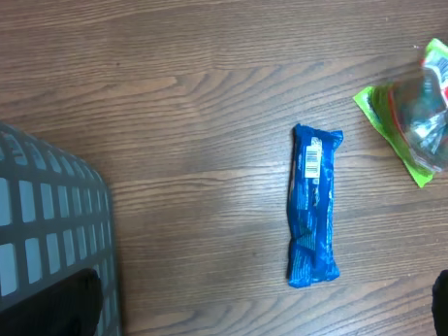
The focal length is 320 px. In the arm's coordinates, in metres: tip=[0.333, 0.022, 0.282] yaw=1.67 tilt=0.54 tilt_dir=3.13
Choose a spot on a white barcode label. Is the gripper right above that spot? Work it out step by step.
White barcode label: at (312, 150)
Going straight down, the gripper lands at: (247, 222)
Gap right in the image ≈ 0.075 m
Gap up in the image ≈ 0.087 m
Image right, in the arm's axes = (cos(yaw), sin(yaw)) = (cos(1.67), sin(1.67)) = (-0.099, 0.995)
Image up, in the arm's axes = (-sin(yaw), cos(yaw)) = (-0.995, -0.099)
Move = gap right · image right + gap up · image up = 0.075 · (-0.099, 0.995) + 0.087 · (-0.995, -0.099) = (-0.094, 0.066) m
New position = tip + move = (0.333, 0.022) + (-0.094, 0.066) = (0.239, 0.088) m
Length of the move = √((-0.094)² + 0.066²) = 0.115 m
Lined up (within 0.02 m)? 0.115 ≥ 0.02, so no
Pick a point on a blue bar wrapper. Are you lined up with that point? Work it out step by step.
Blue bar wrapper: at (312, 268)
Going straight down, the gripper lands at: (247, 222)
Gap right in the image ≈ 0.076 m
Gap up in the image ≈ -0.051 m
Image right, in the arm's axes = (cos(yaw), sin(yaw)) = (cos(1.67), sin(1.67)) = (-0.099, 0.995)
Image up, in the arm's axes = (-sin(yaw), cos(yaw)) = (-0.995, -0.099)
Move = gap right · image right + gap up · image up = 0.076 · (-0.099, 0.995) + (-0.051) · (-0.995, -0.099) = (0.043, 0.081) m
New position = tip + move = (0.333, 0.022) + (0.043, 0.081) = (0.376, 0.103) m
Length of the move = √(0.043² + 0.081²) = 0.092 m
Lined up (within 0.02 m)? 0.092 ≥ 0.02, so no
